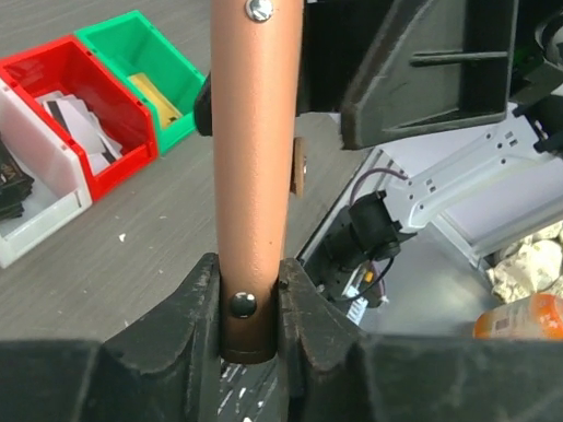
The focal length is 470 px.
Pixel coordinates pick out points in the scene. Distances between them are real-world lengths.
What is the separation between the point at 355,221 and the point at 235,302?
1.844ft

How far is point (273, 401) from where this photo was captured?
1.889 feet

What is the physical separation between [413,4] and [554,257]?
950 mm

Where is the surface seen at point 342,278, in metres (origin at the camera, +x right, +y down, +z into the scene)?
(0.092, 0.103, 0.731)

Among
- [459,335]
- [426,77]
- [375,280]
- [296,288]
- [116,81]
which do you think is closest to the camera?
[296,288]

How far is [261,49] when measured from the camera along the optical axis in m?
0.103

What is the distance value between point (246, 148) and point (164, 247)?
1.664 ft

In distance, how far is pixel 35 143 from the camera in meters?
0.501

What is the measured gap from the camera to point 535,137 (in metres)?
0.525

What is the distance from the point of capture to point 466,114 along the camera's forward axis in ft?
0.583

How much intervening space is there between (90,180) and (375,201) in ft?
1.213

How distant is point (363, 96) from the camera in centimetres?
13.1

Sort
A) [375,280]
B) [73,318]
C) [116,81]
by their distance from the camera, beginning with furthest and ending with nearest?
[375,280] > [116,81] > [73,318]

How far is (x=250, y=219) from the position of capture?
11.5 centimetres

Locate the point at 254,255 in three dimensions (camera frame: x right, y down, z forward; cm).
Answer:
(-0.7, 1.1, 11.9)

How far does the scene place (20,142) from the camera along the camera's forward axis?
0.514m

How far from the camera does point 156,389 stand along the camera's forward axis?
0.146 ft

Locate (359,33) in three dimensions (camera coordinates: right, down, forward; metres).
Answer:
(0.033, -0.075, 0.201)

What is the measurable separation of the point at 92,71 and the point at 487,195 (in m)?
0.734

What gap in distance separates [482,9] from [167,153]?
55.0cm

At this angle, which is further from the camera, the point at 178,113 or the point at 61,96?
the point at 178,113

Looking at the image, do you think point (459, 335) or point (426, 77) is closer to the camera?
point (426, 77)

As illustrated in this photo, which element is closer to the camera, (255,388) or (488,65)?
(488,65)
